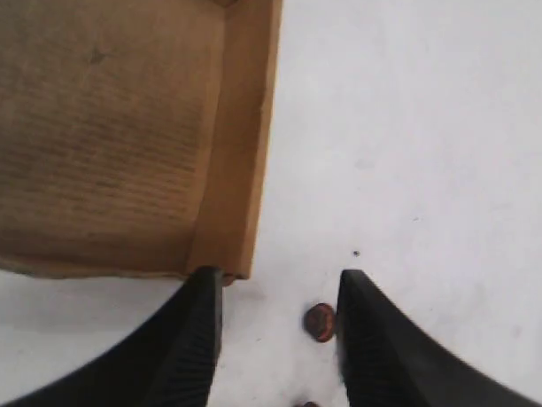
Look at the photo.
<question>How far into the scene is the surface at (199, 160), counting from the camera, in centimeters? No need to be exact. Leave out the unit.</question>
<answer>22</answer>
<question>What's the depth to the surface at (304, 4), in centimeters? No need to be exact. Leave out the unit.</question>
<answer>29</answer>
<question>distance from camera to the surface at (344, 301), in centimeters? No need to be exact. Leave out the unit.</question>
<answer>11</answer>
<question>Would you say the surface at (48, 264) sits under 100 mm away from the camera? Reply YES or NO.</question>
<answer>NO</answer>
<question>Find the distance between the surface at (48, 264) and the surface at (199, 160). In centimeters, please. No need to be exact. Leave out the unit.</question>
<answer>9</answer>
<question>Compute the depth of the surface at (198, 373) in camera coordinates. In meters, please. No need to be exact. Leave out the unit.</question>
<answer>0.10</answer>
